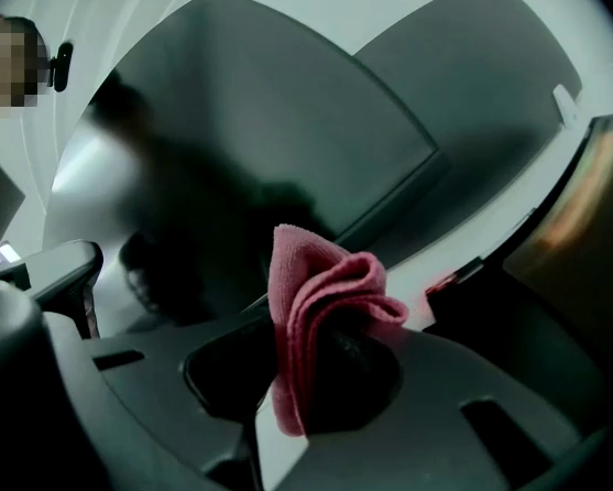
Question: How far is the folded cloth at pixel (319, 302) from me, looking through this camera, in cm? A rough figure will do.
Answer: Approx. 9cm

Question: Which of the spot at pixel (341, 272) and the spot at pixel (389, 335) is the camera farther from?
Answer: The spot at pixel (341, 272)

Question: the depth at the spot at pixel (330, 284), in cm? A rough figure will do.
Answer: Approx. 9cm

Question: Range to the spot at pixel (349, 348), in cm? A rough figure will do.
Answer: Approx. 7cm

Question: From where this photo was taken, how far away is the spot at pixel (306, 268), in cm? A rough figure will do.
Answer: Approx. 10cm

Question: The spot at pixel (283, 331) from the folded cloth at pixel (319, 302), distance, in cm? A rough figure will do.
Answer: Approx. 3cm

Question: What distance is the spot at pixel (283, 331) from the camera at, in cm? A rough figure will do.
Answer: Approx. 9cm

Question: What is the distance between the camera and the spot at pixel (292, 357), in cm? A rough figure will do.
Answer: Approx. 9cm

